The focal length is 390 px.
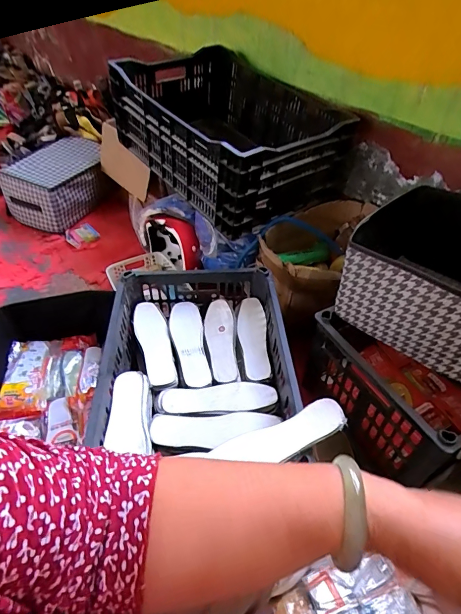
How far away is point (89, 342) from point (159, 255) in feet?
1.226

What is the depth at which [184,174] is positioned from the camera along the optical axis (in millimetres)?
1071

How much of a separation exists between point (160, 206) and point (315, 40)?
63.0 centimetres

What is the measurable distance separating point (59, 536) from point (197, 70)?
4.169 feet

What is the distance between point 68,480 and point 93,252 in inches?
50.82

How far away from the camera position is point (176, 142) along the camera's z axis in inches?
38.47

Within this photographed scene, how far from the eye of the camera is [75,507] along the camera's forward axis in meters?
0.246

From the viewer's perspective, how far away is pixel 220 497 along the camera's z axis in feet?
0.908

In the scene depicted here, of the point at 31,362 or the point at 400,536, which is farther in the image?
the point at 31,362

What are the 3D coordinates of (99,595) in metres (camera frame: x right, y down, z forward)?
(-0.086, 0.189, 0.254)

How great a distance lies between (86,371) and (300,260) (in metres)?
0.628

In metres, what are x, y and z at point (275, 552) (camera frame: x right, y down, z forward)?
(0.030, 0.164, 0.258)

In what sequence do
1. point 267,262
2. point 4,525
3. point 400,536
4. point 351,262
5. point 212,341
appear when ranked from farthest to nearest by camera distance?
1. point 267,262
2. point 212,341
3. point 351,262
4. point 400,536
5. point 4,525

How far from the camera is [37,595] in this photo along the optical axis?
235mm

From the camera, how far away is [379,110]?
3.293 feet

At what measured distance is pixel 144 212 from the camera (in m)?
1.238

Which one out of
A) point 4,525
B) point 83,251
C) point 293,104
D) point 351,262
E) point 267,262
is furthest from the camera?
point 83,251

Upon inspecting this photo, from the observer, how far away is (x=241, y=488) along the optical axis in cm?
27.9

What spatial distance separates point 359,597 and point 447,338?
45.9 cm

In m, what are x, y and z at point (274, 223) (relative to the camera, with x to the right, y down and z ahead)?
(0.117, -0.222, 1.024)

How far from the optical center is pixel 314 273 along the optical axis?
2.988ft

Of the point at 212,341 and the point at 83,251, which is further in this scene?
the point at 83,251

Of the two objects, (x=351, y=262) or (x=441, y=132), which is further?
(x=441, y=132)
